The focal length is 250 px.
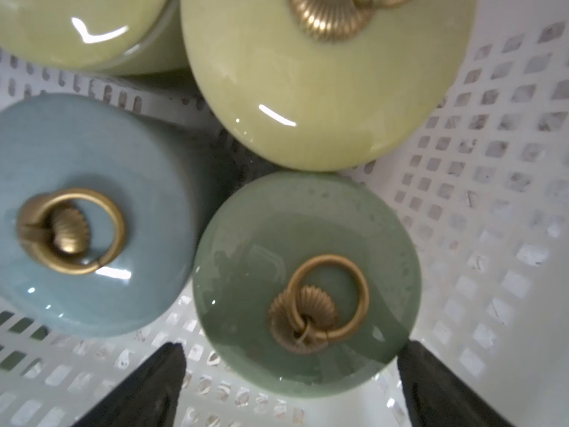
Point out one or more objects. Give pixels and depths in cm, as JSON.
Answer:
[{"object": "dark green tea canister", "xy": [303, 282], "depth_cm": 7.5}]

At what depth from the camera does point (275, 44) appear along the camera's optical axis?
6.4 cm

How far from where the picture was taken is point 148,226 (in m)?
0.08

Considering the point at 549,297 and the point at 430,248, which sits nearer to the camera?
the point at 549,297

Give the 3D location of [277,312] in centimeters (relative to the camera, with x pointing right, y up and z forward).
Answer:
(-0.2, -2.7, 7.5)

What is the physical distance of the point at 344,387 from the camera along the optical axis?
0.270ft

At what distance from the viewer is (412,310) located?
0.08 m

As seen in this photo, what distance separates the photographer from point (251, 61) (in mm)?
65

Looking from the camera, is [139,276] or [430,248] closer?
[139,276]

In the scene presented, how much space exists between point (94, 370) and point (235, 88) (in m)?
0.14

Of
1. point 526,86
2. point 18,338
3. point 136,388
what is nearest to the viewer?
point 136,388

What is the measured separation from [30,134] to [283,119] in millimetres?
77

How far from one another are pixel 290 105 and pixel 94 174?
63mm

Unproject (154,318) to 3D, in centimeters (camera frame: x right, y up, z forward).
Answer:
(-4.4, -3.3, 8.8)

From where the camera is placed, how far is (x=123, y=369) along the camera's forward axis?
127mm

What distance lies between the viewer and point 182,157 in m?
0.09

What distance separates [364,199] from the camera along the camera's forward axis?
7.8 centimetres

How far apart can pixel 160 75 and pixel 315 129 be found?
73 mm
